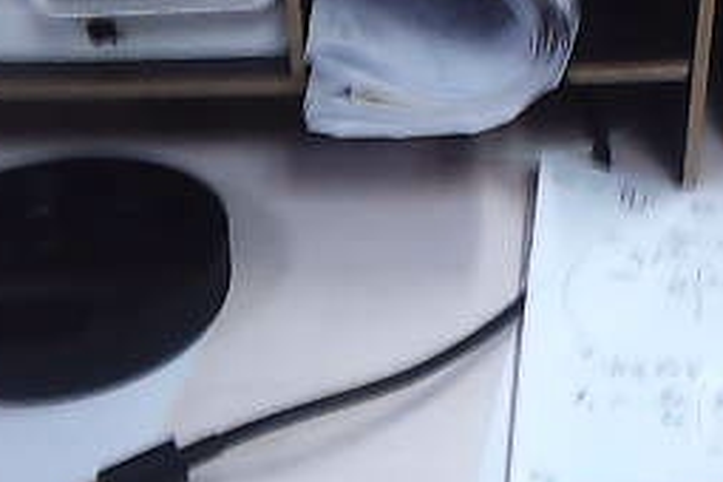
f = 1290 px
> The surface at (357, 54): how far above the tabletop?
6.4 centimeters
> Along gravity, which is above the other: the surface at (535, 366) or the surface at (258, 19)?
The surface at (258, 19)
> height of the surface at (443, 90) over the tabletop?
5.5 centimeters
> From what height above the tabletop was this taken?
23.1 centimeters
